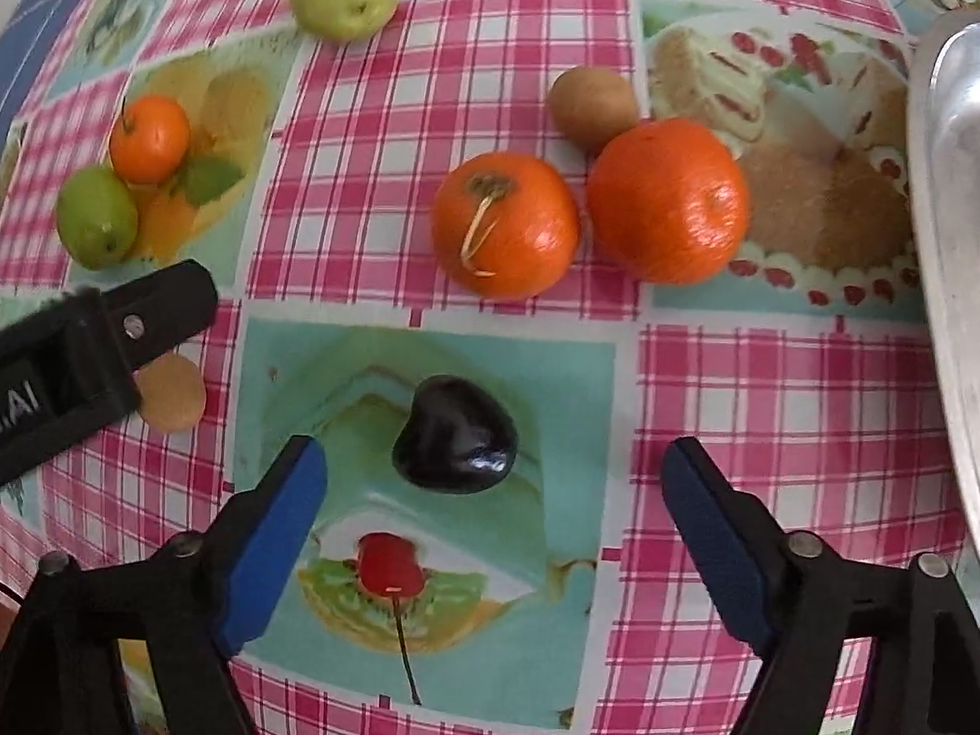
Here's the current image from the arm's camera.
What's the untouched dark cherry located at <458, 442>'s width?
Something like 0.027 metres.
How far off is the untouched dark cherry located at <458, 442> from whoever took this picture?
It's 0.110 metres away.
